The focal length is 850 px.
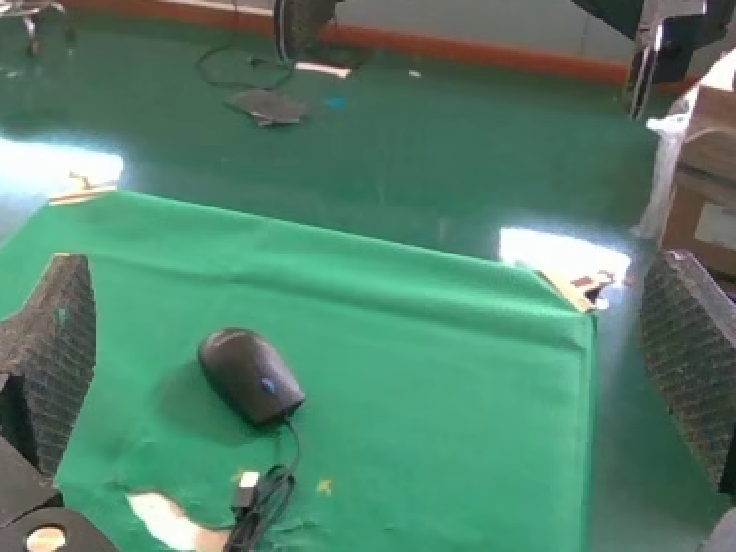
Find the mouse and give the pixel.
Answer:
(253, 376)

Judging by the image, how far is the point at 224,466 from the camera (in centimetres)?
62.0

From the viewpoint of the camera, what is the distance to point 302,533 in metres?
0.583

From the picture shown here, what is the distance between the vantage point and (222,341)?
660 mm

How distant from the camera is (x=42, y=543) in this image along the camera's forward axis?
86 mm
